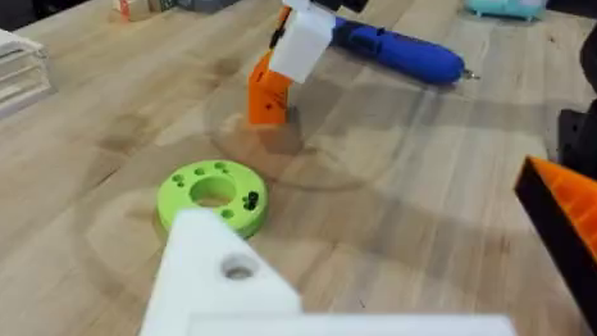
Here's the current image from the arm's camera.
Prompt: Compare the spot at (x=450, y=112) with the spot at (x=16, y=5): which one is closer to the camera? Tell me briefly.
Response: Going with the spot at (x=450, y=112).

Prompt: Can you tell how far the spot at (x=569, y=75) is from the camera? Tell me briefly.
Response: Somewhere near 25.0 inches.

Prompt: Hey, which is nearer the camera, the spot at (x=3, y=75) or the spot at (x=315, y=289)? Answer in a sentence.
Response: It's the spot at (x=315, y=289).

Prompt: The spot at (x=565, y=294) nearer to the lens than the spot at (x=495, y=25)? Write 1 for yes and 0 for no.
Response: 1

